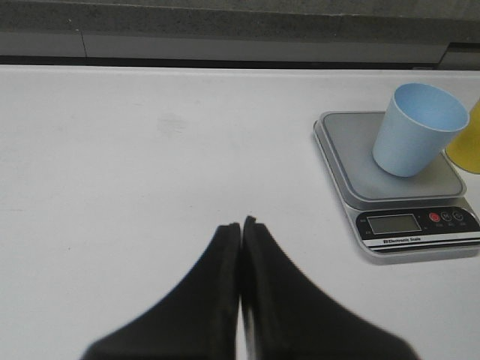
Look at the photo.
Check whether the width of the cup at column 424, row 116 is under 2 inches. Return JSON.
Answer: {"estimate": false}
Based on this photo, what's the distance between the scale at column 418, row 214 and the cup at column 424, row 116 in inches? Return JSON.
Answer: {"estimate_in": 4.2}
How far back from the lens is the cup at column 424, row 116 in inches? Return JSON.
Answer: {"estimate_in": 16.1}
